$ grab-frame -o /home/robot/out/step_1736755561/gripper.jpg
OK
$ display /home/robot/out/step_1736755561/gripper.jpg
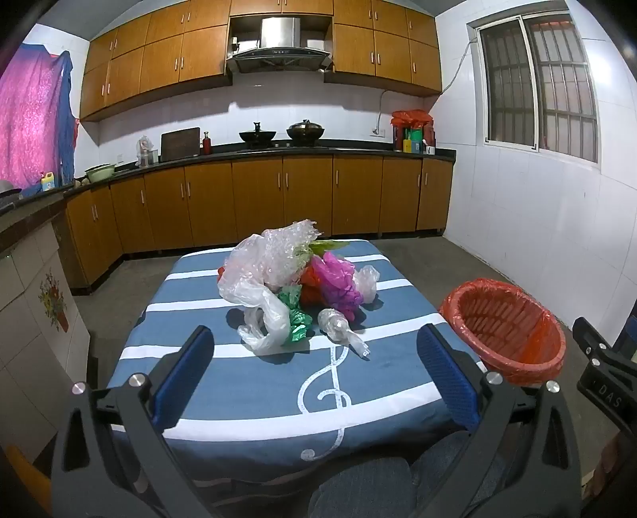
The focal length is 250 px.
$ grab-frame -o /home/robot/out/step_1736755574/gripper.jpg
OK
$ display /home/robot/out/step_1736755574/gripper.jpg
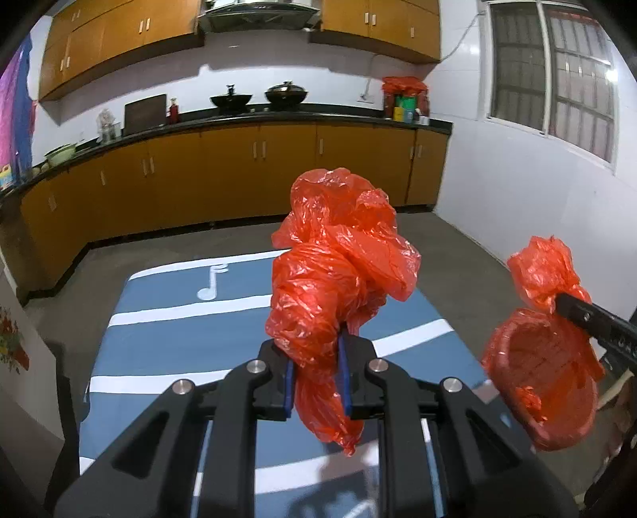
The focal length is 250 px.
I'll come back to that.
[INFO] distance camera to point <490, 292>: 1.18 m
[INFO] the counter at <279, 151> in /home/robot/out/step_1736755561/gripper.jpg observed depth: 1.65 m
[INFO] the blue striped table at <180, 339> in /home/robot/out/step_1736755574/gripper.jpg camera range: 0.30 m
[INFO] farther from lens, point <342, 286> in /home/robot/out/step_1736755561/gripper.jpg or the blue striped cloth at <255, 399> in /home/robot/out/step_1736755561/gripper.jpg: point <342, 286> in /home/robot/out/step_1736755561/gripper.jpg
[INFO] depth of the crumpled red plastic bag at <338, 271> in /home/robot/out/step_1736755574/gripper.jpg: 0.11 m
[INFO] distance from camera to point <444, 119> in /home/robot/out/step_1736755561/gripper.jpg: 1.89 m
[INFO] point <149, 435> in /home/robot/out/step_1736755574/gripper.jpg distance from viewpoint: 0.04 m
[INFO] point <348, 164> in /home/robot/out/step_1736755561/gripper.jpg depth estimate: 1.79 m
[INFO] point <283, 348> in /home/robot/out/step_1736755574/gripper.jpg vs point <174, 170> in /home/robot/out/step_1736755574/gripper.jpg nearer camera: point <283, 348> in /home/robot/out/step_1736755574/gripper.jpg
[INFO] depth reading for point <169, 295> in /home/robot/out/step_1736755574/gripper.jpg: 0.37 m
